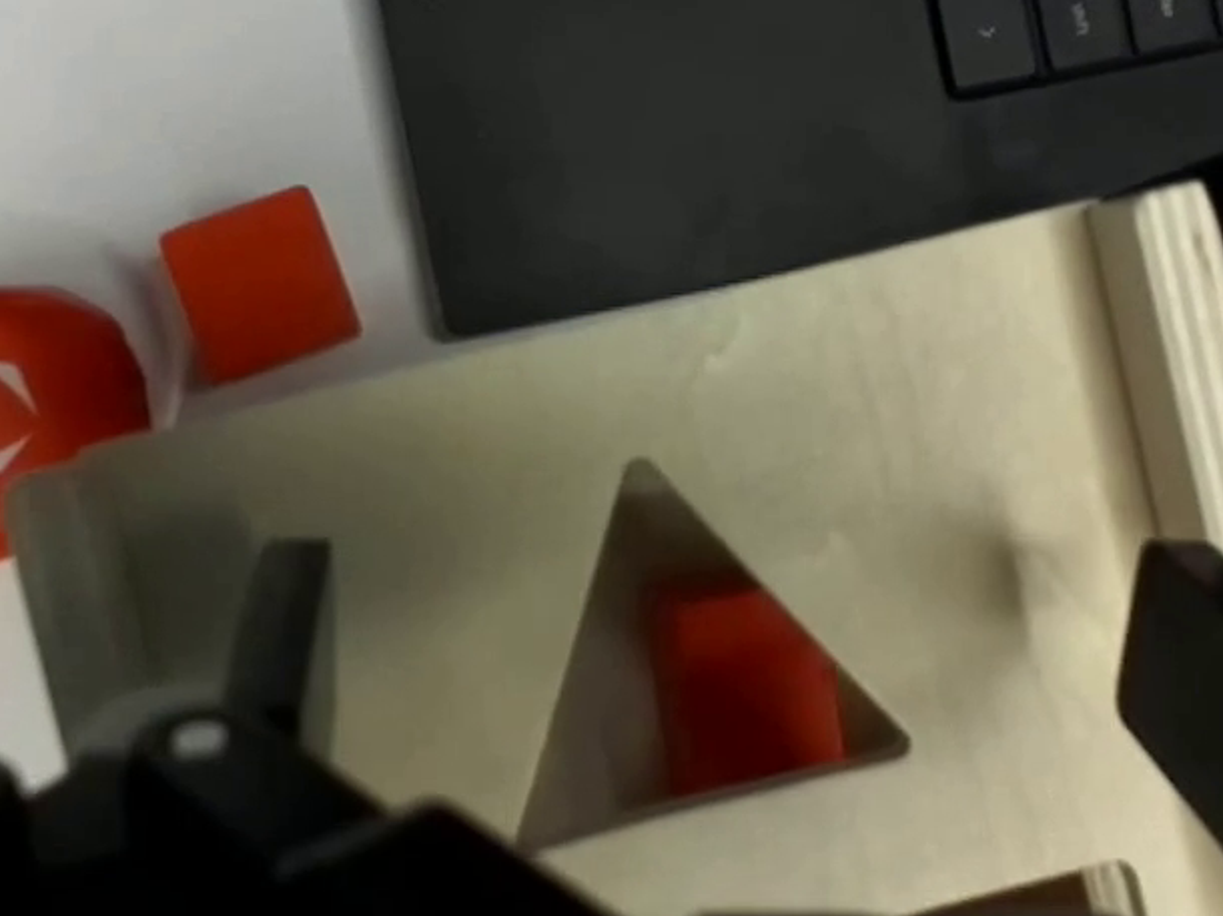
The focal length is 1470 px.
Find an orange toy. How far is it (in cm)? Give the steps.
Position in the image: (253, 261)
Edge pixels: (230, 208), (286, 363)
Size in pixels = √((286 - 230)² + (363 - 208)²) = 165 px
Physical size ≈ 3.0 cm
Depth = focal length · physical size / size in pixels = 1470 · 3.0 / 165 = 26.7 cm
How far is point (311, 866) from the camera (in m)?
0.093
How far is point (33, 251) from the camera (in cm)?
29.5
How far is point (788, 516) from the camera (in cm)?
17.2
